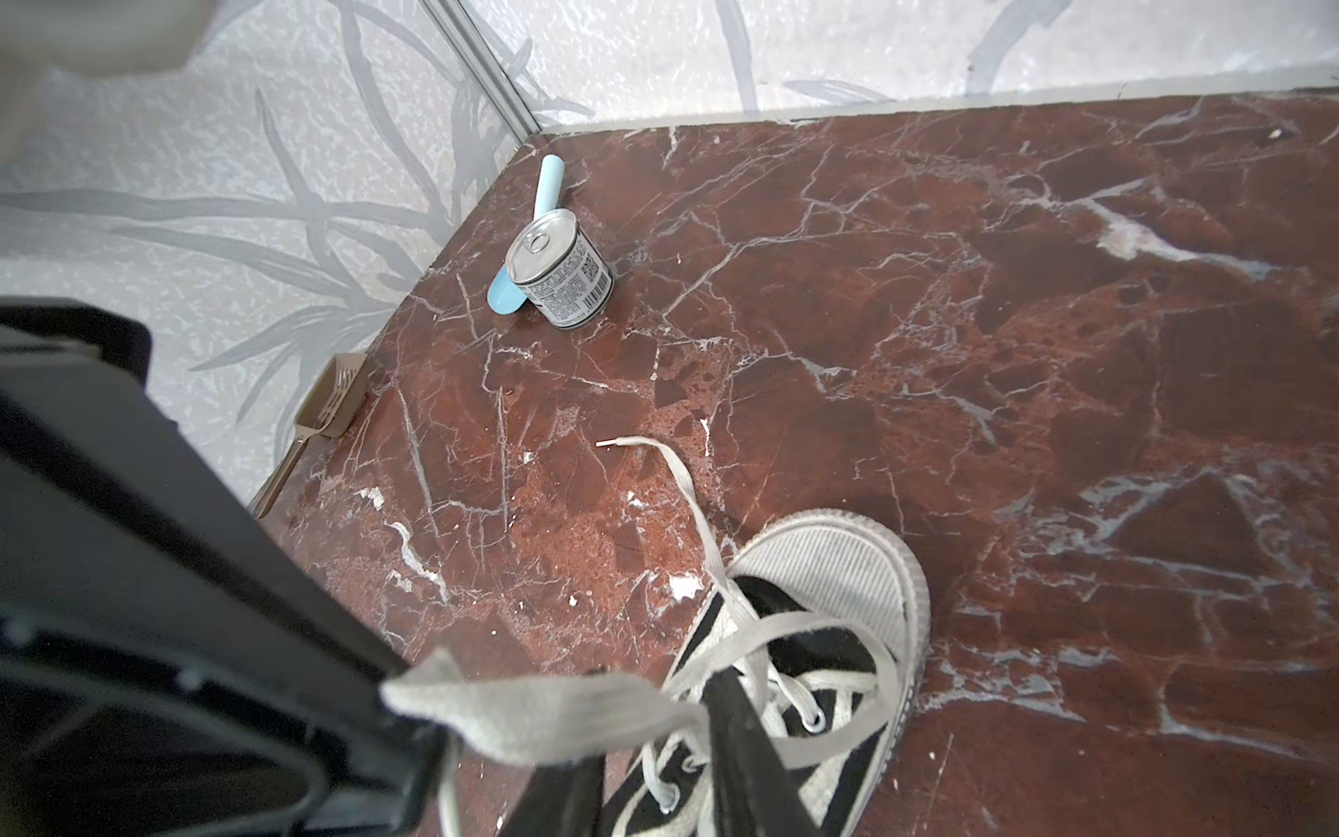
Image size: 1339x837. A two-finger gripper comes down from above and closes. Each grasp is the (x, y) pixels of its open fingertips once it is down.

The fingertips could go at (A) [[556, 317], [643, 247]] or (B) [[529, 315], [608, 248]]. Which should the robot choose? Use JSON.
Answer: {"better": "B", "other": "slips"}

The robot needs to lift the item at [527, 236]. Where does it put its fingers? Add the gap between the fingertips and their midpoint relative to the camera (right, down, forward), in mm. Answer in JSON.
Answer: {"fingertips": [[524, 305], [599, 234]], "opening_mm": 90, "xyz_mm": [-82, -127, 424]}

